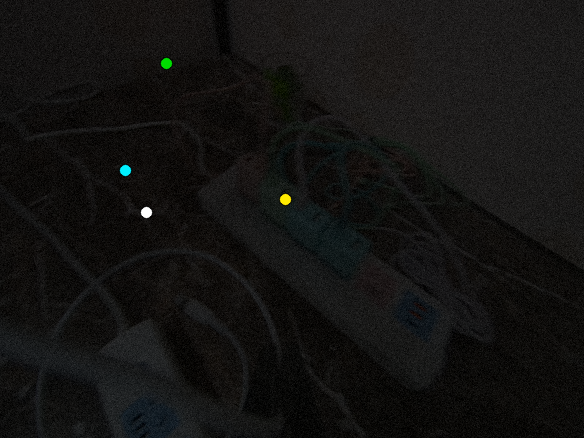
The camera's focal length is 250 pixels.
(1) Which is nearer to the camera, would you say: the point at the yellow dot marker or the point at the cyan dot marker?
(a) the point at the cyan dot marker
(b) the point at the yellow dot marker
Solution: b
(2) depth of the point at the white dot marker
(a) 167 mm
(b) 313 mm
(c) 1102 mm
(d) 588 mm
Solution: b
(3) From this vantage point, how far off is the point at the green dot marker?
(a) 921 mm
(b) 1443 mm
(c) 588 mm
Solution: c
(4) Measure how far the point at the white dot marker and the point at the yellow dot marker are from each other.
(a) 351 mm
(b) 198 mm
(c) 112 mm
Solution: b
